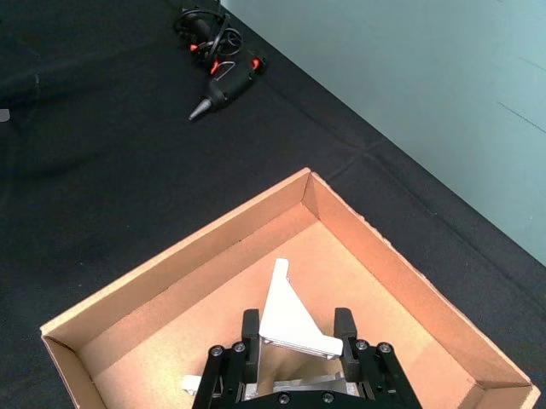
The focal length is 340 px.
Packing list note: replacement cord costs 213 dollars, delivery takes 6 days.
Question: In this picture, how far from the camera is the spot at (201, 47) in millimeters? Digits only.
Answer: 343

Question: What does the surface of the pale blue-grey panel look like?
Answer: It is mostly plain and smooth, with a few thin dark scratch-like lines.

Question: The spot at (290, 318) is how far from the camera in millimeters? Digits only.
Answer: 147

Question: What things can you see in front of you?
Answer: I can see an open cardboard box, a white pointed piece, my black gripper, and a black tool with red parts and a cord on a dark cloth.

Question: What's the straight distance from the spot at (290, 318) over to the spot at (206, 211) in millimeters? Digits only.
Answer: 151

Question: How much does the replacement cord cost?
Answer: 213 dollars

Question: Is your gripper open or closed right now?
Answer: My gripper is open, with a gap between its two black fingers.

